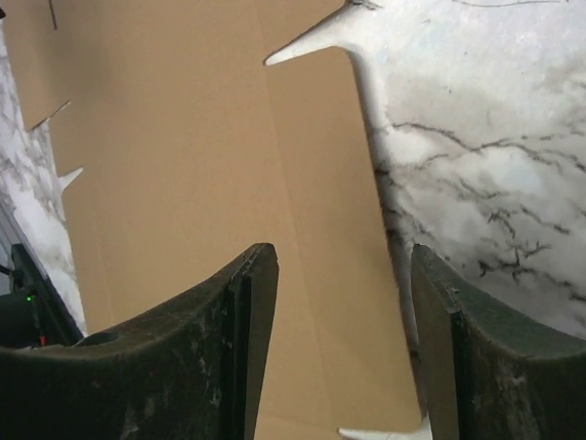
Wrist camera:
[request] The cardboard seen at column 215, row 142 within 7 inches of the fingers' ends? (yes/no)
[reply] yes
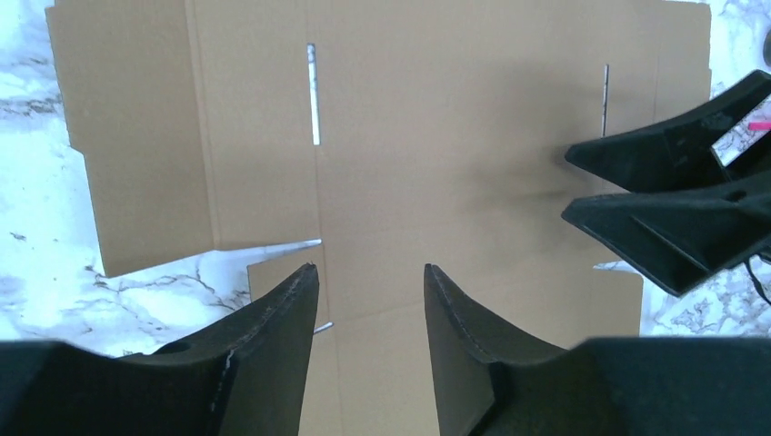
[request] The cardboard seen at column 435, row 182 within 9 inches of the fingers' ends? (yes/no)
[reply] yes
